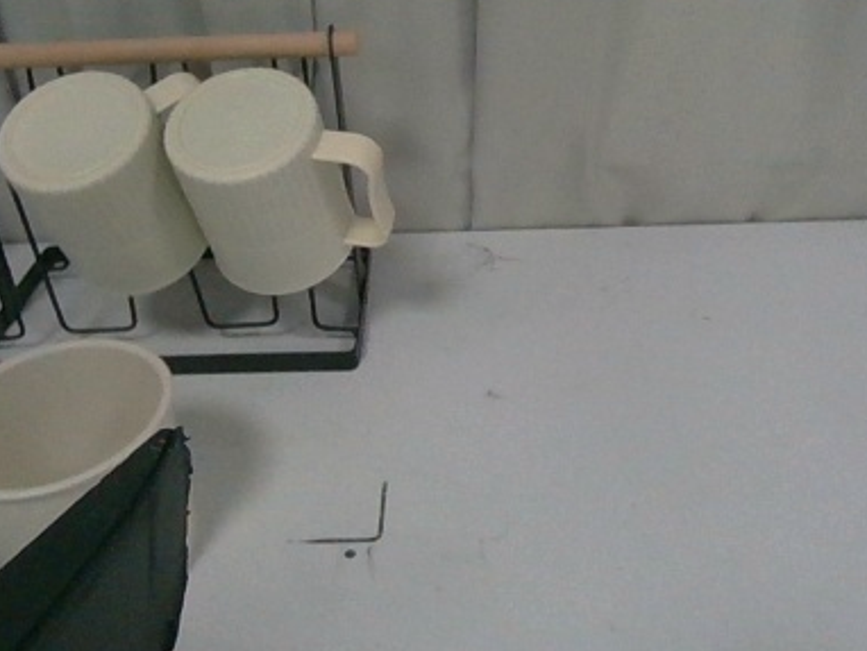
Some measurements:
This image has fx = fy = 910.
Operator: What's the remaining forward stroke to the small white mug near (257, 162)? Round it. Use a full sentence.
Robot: Looking down the gripper's axis, the fingertips are behind the small white mug near (257, 162) by 31 cm.
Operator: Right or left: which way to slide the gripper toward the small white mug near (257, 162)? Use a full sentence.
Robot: To grasp the small white mug near (257, 162), the jaws have to slide left.
